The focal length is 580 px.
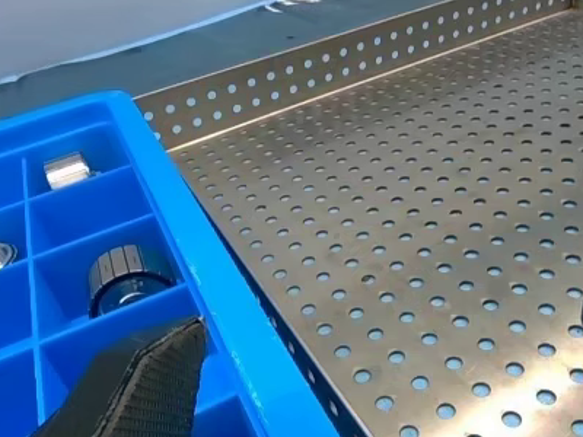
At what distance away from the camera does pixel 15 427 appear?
203 mm

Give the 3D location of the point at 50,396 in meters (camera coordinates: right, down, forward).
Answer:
(-0.074, 0.055, 0.179)

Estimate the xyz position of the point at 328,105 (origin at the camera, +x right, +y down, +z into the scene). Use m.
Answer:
(0.028, -0.085, 0.444)

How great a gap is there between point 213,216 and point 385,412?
0.171 metres

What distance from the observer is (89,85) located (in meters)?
0.588

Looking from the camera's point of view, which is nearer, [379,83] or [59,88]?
[379,83]

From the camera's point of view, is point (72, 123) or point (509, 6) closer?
point (72, 123)

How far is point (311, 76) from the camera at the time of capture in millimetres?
453

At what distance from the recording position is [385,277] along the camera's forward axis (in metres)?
0.262

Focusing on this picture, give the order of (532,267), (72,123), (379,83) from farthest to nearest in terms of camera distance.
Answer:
(379,83)
(72,123)
(532,267)

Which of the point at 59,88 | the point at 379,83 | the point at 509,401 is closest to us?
the point at 509,401

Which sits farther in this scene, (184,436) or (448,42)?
(448,42)

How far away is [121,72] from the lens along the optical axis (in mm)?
606

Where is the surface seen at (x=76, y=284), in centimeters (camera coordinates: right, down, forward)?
(-9.0, 2.8, 24.8)

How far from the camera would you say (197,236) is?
0.651 feet

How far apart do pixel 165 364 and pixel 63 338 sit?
0.119 meters

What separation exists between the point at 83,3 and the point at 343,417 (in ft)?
1.986

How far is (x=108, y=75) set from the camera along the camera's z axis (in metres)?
0.604

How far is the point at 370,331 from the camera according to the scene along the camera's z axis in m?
0.236

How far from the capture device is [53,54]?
0.657 m

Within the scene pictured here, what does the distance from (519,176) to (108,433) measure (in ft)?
0.945

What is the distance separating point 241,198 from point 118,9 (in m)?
0.412

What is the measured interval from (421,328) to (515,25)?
0.388 m
